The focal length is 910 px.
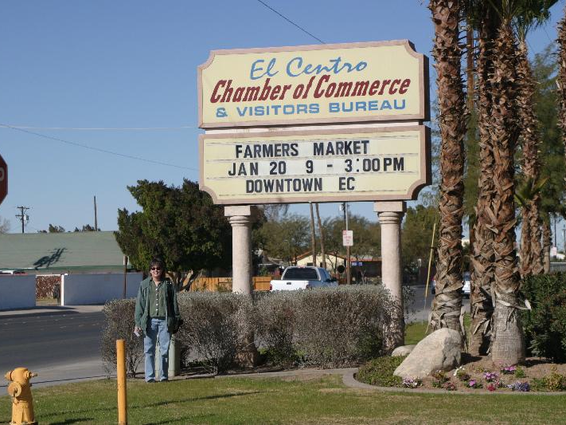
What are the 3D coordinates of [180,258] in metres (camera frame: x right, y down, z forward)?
(-5.63, 2.53, 49.71)

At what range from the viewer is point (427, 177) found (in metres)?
15.3

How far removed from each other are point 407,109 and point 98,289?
42.1 meters

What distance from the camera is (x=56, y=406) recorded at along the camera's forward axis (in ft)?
35.6

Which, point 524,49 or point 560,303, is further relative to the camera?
point 524,49

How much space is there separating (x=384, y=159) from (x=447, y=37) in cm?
238

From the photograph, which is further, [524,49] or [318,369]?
[524,49]

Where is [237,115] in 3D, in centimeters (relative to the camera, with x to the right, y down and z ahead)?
(-80, -170, 1590)

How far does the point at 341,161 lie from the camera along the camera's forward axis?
15.6m

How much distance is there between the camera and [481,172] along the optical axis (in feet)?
50.4

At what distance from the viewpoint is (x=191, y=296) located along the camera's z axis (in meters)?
14.3

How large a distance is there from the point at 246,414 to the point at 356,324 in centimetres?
485

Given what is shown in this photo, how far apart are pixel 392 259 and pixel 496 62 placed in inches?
151

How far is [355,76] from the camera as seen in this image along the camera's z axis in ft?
50.8

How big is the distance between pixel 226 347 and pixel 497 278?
4390mm

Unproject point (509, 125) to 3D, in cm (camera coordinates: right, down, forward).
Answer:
(327, -125, 1300)

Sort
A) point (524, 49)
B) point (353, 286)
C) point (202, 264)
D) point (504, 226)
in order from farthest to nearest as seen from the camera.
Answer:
point (202, 264), point (524, 49), point (353, 286), point (504, 226)

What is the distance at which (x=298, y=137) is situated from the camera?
619 inches

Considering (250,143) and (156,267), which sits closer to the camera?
(156,267)

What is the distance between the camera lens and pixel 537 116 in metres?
29.0

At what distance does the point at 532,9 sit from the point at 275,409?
382 inches

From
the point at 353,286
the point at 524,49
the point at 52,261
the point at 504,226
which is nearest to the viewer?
the point at 504,226

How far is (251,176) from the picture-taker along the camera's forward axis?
15.9m
